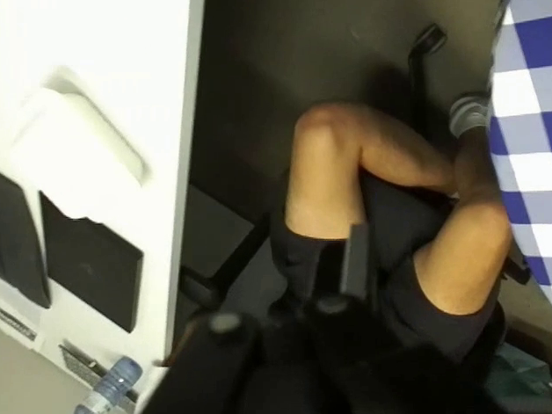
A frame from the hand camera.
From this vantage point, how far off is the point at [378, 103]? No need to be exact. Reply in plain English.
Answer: Around 1.6 metres.
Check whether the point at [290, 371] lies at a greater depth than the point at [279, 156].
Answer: No.
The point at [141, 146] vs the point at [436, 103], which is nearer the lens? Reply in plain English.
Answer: The nearer one is the point at [141, 146].
